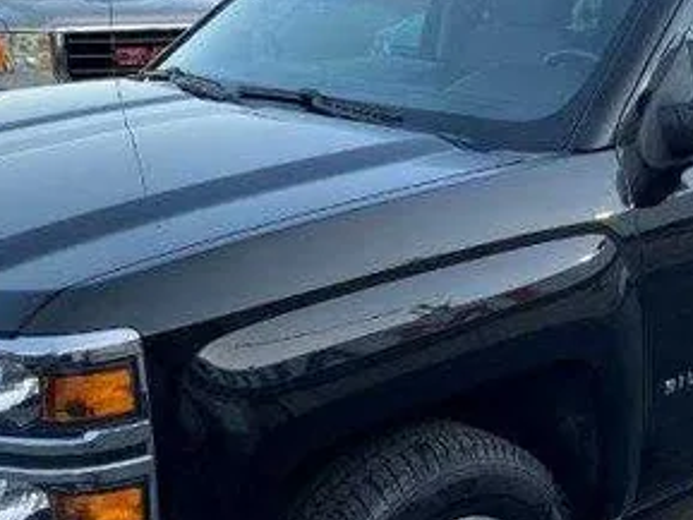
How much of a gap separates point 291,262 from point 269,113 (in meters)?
0.99

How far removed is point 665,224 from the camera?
3.14m

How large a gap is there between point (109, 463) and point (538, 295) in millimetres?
995

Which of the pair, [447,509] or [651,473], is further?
[651,473]

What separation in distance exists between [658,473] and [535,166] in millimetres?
858

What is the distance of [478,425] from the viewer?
118 inches

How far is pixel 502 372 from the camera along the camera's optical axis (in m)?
2.81

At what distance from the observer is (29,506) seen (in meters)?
2.34

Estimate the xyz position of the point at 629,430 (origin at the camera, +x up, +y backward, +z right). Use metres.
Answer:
(-0.39, -3.13, 0.65)

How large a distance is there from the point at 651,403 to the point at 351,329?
37.7 inches

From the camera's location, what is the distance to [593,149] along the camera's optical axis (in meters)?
3.05

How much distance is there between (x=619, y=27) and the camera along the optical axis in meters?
3.24

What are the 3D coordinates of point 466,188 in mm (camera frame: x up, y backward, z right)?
(145, -2810, 244)

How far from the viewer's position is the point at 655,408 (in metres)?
3.18

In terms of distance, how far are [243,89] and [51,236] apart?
128 centimetres

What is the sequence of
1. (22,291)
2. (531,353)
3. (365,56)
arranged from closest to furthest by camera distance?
(22,291)
(531,353)
(365,56)

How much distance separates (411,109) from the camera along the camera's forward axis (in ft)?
10.9

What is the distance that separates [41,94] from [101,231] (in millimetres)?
1450

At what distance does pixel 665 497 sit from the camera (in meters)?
3.35

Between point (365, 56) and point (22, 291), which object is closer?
point (22, 291)

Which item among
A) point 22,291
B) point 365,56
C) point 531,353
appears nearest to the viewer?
point 22,291

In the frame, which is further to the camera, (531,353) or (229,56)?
(229,56)

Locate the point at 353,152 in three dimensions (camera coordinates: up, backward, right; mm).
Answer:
(230, -2997, 17)
